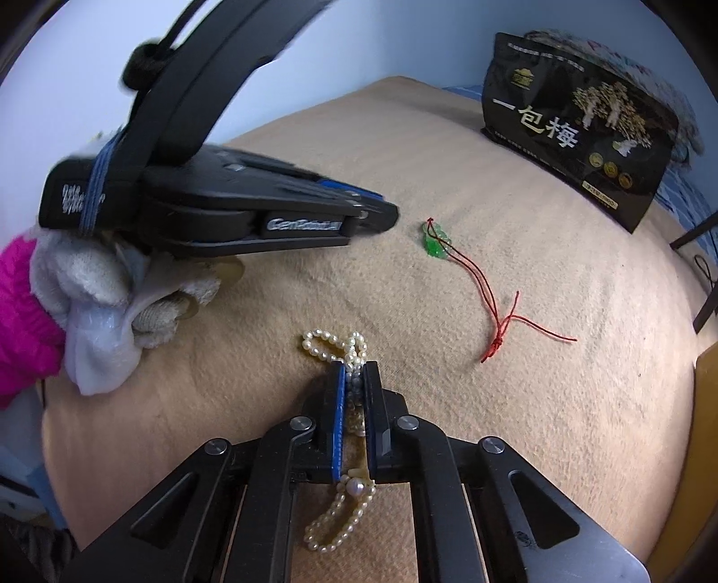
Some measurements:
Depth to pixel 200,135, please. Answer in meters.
0.062 meters or so.
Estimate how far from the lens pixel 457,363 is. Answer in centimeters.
I'd estimate 12.5 centimeters.
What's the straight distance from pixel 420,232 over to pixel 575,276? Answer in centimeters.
Estimated: 11.8 centimeters.
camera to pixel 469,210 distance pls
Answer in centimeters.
Around 19.0 centimeters.
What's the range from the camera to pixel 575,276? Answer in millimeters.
About 147 millimeters.
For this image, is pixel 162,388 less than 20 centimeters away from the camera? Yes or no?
Yes.
